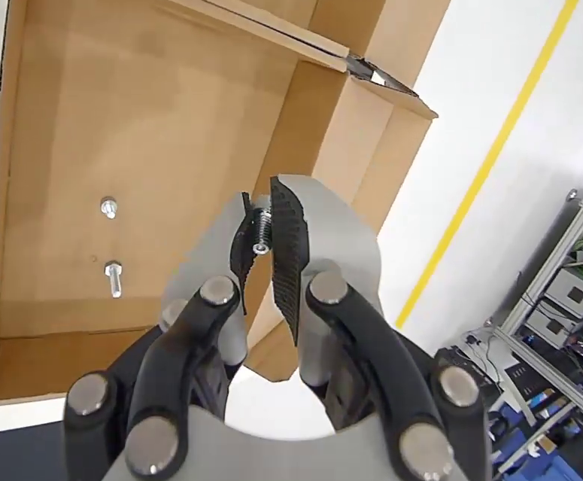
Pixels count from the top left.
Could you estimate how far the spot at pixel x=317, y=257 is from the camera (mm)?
101

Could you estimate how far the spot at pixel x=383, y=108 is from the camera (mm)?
401

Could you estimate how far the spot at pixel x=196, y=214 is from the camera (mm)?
348

